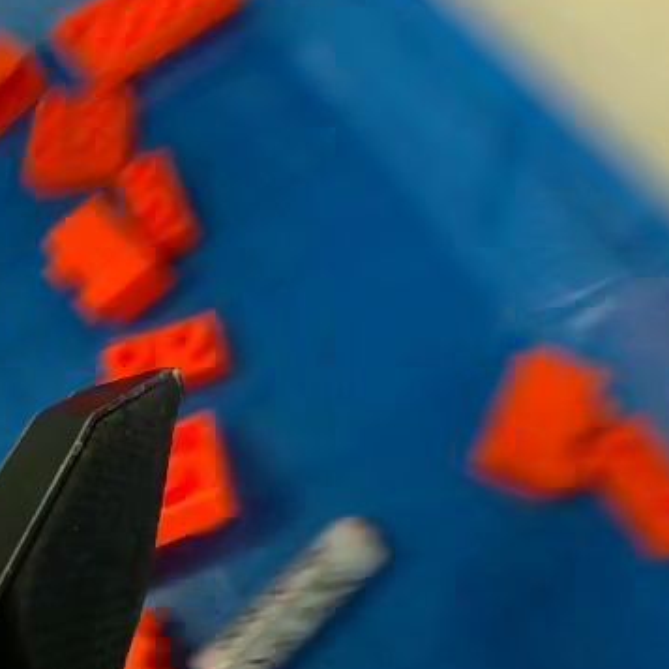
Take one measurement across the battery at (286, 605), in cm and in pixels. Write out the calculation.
Actual size ≈ 1.4 cm
Edge pixels: (269, 587), (314, 634)
Size in pixels = √((314 - 269)² + (634 - 587)²) = 65 px
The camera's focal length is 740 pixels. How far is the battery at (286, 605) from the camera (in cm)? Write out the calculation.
Distance = focal length · actual size / size in pixels = 740 · 1.4 / 65 = 15.9 cm
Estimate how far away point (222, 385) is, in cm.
18.9
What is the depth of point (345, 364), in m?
0.186
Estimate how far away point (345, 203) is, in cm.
20.7
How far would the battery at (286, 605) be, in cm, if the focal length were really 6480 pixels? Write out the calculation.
Distance = focal length · actual size / size in pixels = 6480 · 1.4 / 65 = 139.6 cm
